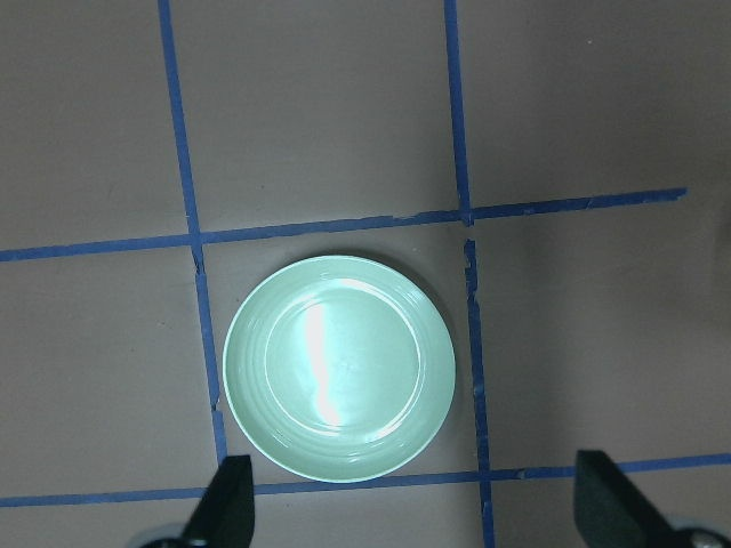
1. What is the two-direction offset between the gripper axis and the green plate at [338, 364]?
Go 4.2 centimeters to the left and 5.9 centimeters down.
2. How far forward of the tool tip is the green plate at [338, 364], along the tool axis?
Around 31.5 centimeters to go.
